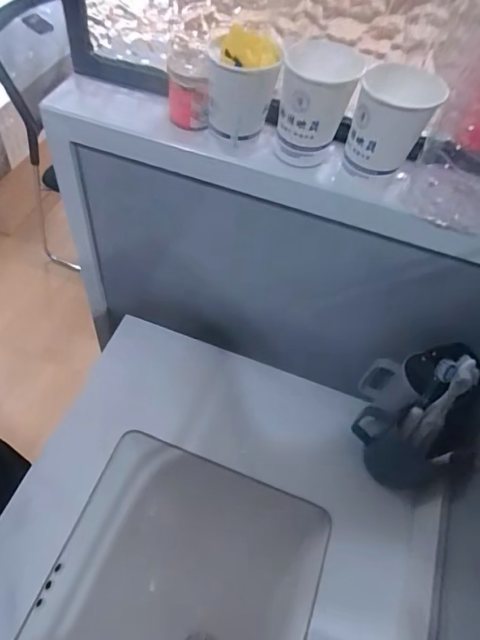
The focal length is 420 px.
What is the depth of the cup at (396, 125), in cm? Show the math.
Endpoints: (423, 68), (353, 170)
Actual size ≈ 11.3 cm
Size in the image = sqrt((423 - 353)^2 + (170 - 68)^2) = 124 px
Depth = focal length * actual size / size in the image = 420 * 11.3 / 124 = 38.3 cm
